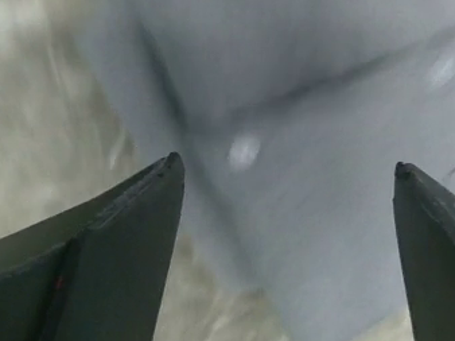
Side offset from my fingertips to the white button seen at x=245, y=148? Answer in a sentence.
The left-right offset of the white button seen at x=245, y=148 with respect to the end effector is 0.022 m left.
If the gripper were to line up with the cloth seen at x=343, y=3, would it shift left or right? Answer in a sentence.
In this image, the cloth seen at x=343, y=3 sits on the gripper's right.
How far does the TCP still need to travel forward to reach the level of the white button seen at x=245, y=148? Answer in a sentence.
Depth-wise, along the approach, the white button seen at x=245, y=148 lies in front of the fingers by 0.052 m.
How far forward along the tool axis does the cloth seen at x=343, y=3 sit relative to the gripper's fingertips? Answer in a sentence.
Counting only the direction the gripper points, the cloth seen at x=343, y=3 is ahead of the jaw tips by 0.100 m.
